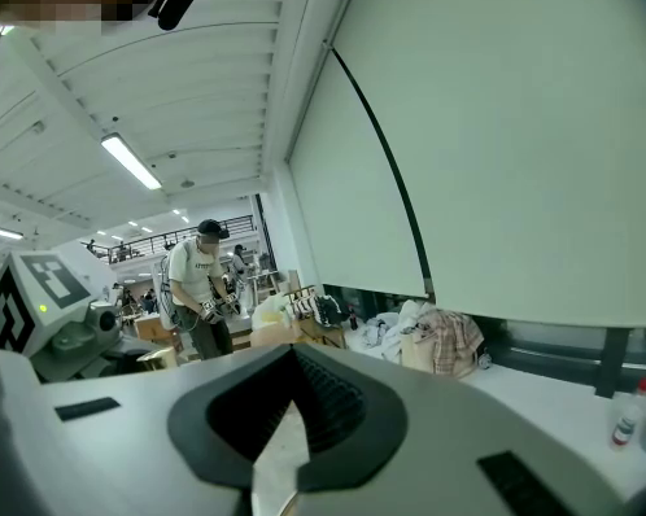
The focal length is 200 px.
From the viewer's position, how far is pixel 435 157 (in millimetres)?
779

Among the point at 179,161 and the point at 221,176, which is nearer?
the point at 179,161

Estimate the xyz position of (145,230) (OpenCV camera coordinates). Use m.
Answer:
(-3.967, -0.590, 3.321)

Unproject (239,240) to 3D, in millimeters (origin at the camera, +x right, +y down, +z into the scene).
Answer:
(-1794, -370, 3936)

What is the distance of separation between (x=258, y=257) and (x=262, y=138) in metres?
2.401

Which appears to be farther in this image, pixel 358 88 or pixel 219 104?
pixel 219 104

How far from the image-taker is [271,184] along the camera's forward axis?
3071mm

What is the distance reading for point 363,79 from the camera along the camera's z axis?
94.8cm

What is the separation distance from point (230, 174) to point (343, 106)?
2.643 meters

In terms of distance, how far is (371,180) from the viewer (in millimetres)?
1230

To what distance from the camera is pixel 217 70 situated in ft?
3.763

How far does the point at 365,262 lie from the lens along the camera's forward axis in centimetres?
156.2

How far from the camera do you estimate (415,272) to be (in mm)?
1091

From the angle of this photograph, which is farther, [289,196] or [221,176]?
[221,176]

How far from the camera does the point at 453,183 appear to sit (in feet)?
2.446

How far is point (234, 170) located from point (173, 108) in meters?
1.678

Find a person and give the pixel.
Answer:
(195, 298)

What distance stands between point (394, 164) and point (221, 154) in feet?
8.513
